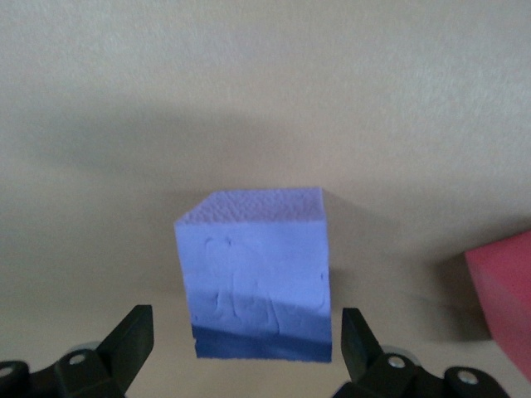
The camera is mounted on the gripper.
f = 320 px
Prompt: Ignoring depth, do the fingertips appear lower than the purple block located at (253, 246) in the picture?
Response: Yes.

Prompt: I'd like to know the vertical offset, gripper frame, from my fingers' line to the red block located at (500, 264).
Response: Up 33 millimetres.

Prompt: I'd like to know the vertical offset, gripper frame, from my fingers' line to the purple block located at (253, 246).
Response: Up 49 millimetres.

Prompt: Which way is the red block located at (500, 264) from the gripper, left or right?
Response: Right.

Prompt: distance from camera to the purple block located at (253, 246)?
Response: Approximately 123 millimetres.

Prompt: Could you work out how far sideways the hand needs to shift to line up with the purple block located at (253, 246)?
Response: Right 5 millimetres.

